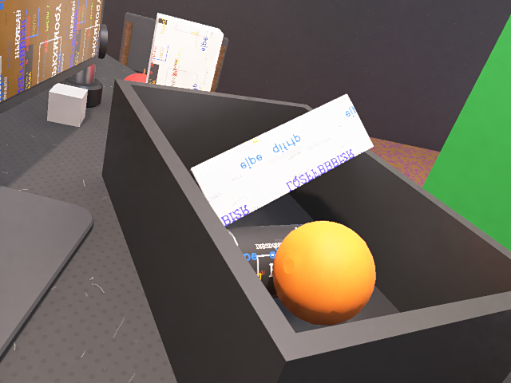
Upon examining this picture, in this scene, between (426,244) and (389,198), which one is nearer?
(426,244)

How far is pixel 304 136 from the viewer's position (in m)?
0.40

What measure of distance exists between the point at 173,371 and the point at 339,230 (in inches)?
6.21

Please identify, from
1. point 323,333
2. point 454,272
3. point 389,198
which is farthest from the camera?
point 389,198

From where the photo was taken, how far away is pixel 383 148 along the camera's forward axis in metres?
4.10

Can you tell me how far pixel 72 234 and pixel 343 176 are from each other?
0.30 m

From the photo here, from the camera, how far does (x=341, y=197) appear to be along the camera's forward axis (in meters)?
0.53

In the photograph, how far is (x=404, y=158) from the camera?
4019 millimetres

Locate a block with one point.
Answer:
(67, 104)

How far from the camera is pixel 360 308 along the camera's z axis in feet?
1.06

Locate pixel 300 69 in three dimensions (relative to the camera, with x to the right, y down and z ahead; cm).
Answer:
(39.3, -106.8, 383.8)

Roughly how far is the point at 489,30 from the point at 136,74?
421.3cm

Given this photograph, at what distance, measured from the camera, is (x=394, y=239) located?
458 millimetres

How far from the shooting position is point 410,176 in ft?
11.87

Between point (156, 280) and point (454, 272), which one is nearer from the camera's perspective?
point (156, 280)

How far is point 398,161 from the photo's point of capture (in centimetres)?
388.1

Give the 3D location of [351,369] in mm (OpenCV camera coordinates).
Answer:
(50, 93, 231)

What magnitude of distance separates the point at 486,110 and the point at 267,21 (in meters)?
2.28
